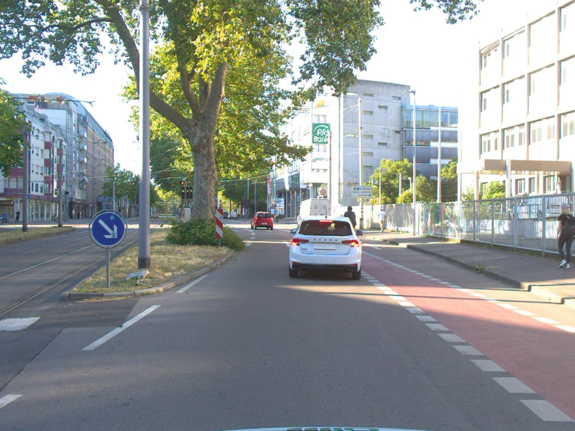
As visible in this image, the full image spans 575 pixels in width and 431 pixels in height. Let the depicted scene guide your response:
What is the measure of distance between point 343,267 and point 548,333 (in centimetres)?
571

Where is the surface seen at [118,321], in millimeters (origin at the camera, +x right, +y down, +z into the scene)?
(-2305, 1387, 8002)

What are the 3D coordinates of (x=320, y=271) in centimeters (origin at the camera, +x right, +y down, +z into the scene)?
(73, 118, 1289)

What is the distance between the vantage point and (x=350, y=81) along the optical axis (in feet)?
60.5

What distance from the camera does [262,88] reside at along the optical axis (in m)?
33.8

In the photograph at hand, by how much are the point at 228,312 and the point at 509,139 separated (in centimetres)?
5802

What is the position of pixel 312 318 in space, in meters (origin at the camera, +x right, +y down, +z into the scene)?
(0.37, 1.43, 8.40)

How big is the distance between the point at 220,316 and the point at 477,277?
892 centimetres

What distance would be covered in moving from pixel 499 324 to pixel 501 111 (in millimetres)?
58233

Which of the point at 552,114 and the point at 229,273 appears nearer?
the point at 229,273

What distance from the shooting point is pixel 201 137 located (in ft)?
76.9

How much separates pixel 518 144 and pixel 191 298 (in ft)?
183

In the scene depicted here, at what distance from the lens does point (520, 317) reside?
8862 mm

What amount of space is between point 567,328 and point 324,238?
587 cm

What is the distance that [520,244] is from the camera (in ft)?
69.6

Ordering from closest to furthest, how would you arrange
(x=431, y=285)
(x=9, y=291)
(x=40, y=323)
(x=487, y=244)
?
(x=40, y=323) < (x=9, y=291) < (x=431, y=285) < (x=487, y=244)

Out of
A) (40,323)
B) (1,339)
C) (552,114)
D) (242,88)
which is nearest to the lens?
(1,339)

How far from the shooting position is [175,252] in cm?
1862

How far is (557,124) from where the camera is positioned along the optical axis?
52.4 metres

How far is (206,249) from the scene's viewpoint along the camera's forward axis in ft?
65.0

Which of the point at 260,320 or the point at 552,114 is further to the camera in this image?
the point at 552,114

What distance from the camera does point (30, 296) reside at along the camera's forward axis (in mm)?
10689

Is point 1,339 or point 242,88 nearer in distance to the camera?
point 1,339
